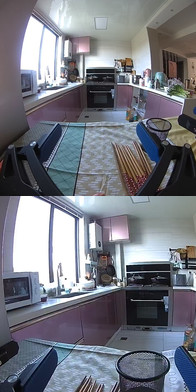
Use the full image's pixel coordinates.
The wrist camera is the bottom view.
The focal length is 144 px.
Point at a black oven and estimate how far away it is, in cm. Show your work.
Position in the image: (147, 308)
Endpoints: (126, 308), (168, 308)
Size in pixels = 168 - 126 = 42 px
Real size ≈ 75.6 cm
Distance from the camera = focal length · real size / size in pixels = 144 · 75.6 / 42 = 259.2 cm
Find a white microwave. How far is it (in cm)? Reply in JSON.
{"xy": [20, 289], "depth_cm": 87.8}
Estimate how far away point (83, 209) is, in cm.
214.5
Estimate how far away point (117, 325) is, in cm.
247.1
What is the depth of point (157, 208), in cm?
216.9
